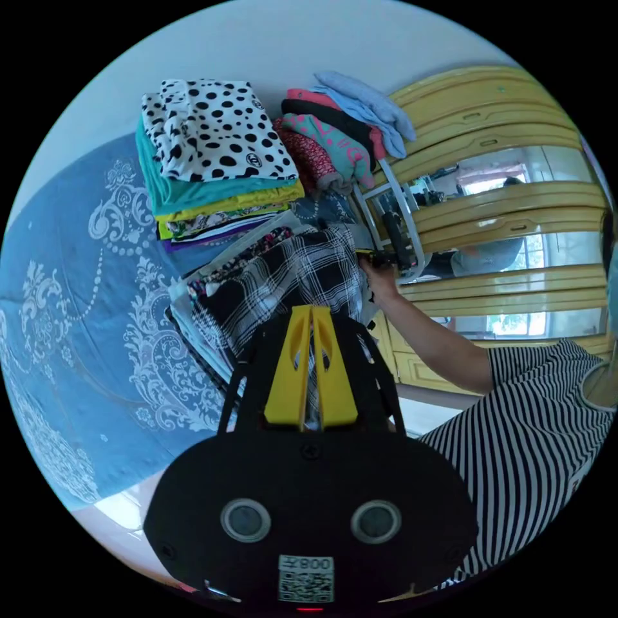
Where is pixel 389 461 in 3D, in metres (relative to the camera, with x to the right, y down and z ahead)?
(0.025, 0.047, 0.043)

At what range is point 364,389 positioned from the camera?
0.072 m

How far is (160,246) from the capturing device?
56.5 cm

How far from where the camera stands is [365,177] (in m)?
0.842

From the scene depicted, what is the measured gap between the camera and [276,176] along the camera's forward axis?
1.823 feet

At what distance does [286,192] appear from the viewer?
2.160 ft

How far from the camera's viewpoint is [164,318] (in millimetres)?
608

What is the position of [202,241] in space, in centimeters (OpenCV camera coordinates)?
(-45.6, -30.5, 63.7)

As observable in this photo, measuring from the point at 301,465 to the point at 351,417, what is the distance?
2.7 centimetres

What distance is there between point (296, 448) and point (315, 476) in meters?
0.011

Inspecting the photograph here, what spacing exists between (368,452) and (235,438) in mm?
44

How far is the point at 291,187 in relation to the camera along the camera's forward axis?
65.8 cm

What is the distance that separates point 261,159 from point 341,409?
2.534 feet

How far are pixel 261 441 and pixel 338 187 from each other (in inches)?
41.24

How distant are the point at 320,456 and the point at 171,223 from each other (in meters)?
0.755

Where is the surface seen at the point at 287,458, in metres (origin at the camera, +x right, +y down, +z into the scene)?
(-0.008, 0.044, 0.045)

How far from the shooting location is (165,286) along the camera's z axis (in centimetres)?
60.4

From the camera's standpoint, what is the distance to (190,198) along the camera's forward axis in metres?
0.443
